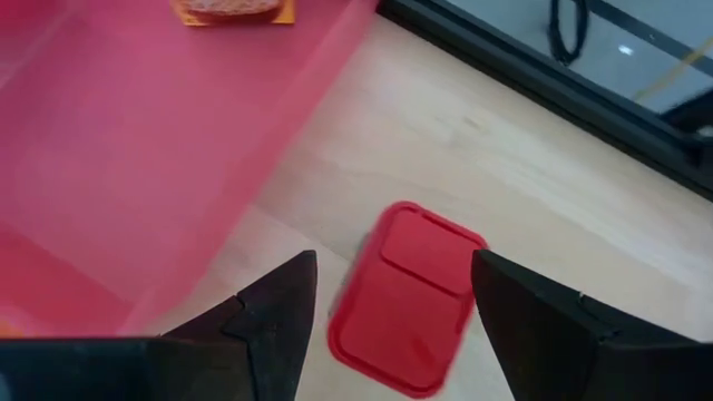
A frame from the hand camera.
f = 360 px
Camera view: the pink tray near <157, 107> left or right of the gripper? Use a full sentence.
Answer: In this image, the pink tray near <157, 107> sits on the gripper's left.
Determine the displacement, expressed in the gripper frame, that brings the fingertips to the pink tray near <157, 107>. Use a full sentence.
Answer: The TCP reaches the pink tray near <157, 107> after a tool-frame translation of 138 millimeters to the left, 32 millimeters up and 137 millimeters forward.
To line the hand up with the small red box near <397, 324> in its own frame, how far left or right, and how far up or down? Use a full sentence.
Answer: The sideways and vertical offset from the gripper's axis to the small red box near <397, 324> is 3 millimeters to the right and 31 millimeters down.
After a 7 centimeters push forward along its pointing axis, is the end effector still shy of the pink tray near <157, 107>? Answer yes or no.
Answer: Yes.
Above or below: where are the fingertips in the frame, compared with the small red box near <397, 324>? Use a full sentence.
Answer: In the frame, the fingertips are above the small red box near <397, 324>.
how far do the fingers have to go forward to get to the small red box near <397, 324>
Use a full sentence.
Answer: Projected onto the approach axis, the distance from the fingertips to the small red box near <397, 324> comes to 10 millimeters.
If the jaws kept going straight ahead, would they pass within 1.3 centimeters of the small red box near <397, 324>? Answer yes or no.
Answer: No.
